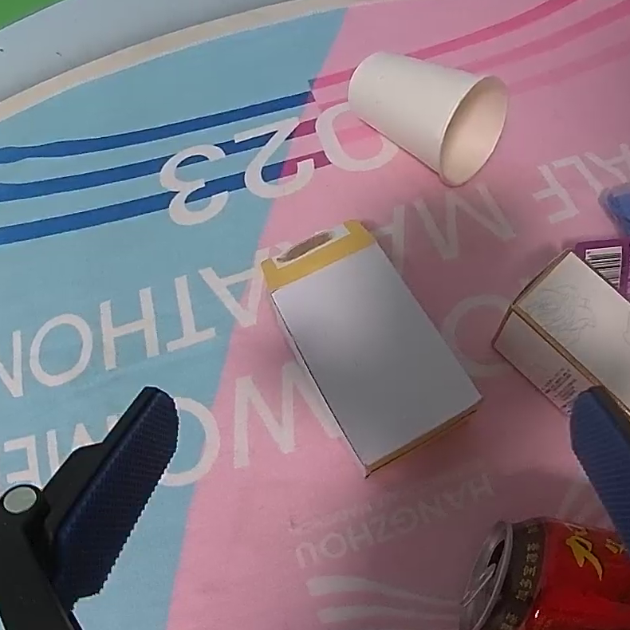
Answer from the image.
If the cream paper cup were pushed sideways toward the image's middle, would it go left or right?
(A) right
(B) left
(B) left
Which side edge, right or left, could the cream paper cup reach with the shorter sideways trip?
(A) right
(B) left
(A) right
